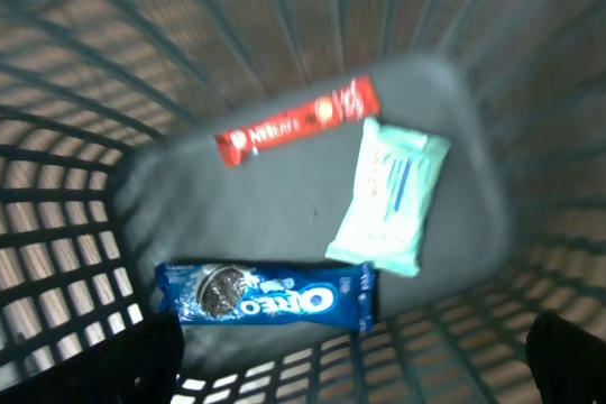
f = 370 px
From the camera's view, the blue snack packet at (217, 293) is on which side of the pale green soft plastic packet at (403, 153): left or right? Left.
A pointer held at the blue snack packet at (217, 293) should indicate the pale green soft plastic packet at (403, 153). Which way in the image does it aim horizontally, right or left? Right.
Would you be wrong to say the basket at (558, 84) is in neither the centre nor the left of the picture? No.
